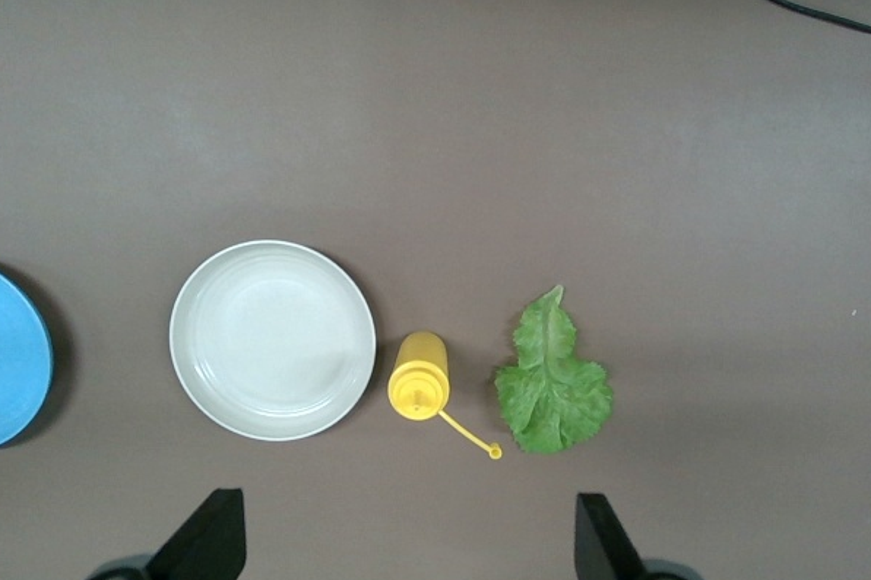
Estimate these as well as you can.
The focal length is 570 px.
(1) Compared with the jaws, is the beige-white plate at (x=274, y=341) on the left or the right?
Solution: Left.
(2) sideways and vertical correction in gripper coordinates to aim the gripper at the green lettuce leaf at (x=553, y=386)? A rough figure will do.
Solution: Move the gripper 12 centimetres right and 7 centimetres down.
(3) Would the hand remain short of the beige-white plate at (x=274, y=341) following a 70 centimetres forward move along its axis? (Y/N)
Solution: N.
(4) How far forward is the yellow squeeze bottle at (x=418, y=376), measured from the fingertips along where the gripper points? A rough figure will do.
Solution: 27 centimetres.
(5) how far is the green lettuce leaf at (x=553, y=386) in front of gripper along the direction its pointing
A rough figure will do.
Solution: 40 centimetres.
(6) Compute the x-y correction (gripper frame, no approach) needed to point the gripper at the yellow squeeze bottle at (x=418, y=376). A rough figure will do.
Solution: Left: 1 centimetre and down: 3 centimetres.
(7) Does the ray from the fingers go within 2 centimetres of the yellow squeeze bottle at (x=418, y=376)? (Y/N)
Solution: N.
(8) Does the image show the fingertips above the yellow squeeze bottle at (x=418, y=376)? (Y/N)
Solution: N.
